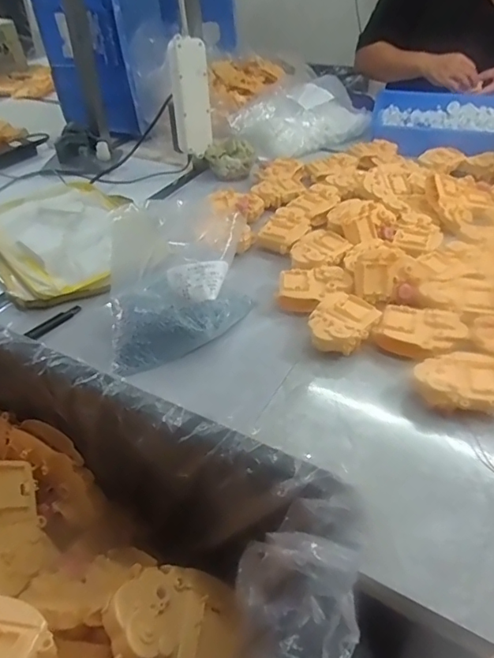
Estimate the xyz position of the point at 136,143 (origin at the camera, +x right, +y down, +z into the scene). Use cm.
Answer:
(-25.5, -42.9, 114.5)

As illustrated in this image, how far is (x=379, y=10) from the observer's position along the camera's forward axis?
2286 millimetres

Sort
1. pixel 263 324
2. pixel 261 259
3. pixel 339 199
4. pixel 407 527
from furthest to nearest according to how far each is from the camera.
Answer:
pixel 339 199 > pixel 261 259 > pixel 263 324 > pixel 407 527

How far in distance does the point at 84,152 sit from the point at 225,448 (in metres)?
0.889

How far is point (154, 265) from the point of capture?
58.0cm

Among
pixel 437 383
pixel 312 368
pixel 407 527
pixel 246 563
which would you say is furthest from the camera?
pixel 312 368

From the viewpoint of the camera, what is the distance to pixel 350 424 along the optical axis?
20.27 inches

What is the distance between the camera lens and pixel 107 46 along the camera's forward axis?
1037 millimetres

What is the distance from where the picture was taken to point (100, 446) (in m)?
0.382

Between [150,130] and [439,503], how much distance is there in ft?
3.262

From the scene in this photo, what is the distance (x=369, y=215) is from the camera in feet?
2.446

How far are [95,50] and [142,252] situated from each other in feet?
2.349

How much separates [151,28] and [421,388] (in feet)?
3.653

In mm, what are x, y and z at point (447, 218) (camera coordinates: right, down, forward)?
(318, -176, 783)

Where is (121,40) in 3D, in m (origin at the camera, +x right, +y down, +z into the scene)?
(-0.263, -0.603, 1.032)

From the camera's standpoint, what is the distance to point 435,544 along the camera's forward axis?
428mm

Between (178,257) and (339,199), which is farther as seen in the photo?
(339,199)

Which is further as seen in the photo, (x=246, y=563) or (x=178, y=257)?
(x=178, y=257)

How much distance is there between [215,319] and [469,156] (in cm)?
68.6

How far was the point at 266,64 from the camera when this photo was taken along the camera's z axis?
133.6cm

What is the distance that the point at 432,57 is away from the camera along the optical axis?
1.187 m

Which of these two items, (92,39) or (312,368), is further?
(92,39)

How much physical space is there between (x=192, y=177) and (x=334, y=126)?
0.337 m
